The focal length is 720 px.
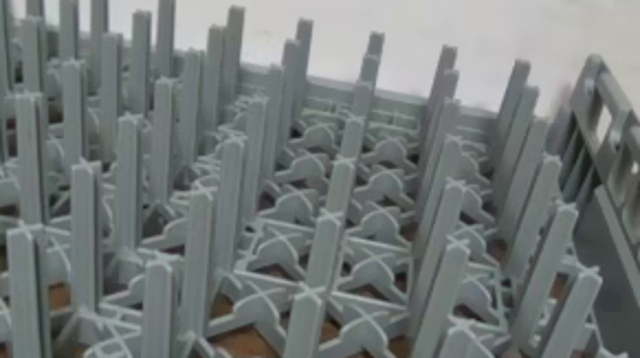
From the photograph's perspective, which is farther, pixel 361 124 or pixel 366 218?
pixel 361 124

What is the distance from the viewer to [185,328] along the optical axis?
325 mm

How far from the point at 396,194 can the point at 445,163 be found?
38 millimetres

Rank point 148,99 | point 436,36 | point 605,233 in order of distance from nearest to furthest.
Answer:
point 605,233
point 148,99
point 436,36

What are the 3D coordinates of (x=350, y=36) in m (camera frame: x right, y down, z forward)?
(0.024, -0.116, 0.593)

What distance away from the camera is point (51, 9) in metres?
0.613

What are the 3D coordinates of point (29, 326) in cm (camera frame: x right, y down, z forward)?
(-11.6, 5.9, 27.8)

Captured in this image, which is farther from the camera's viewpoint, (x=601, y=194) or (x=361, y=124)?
(x=361, y=124)

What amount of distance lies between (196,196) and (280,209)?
0.450 feet

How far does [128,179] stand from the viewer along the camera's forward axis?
1.186ft

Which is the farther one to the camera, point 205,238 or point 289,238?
point 289,238

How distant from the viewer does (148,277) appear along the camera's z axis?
267mm

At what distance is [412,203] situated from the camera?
1.564 feet

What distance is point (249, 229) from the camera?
0.422 meters

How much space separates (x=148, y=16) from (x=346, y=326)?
0.322 m

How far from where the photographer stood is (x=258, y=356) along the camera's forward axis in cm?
31.9

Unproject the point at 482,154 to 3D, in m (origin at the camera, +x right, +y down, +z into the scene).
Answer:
(0.124, -0.018, 0.554)

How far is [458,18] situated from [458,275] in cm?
33.4

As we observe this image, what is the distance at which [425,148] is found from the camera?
20.78 inches

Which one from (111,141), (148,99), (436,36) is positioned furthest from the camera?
(436,36)

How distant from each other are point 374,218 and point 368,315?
9.1 centimetres

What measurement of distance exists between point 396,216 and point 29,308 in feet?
0.779

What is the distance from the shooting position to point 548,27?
1.871ft
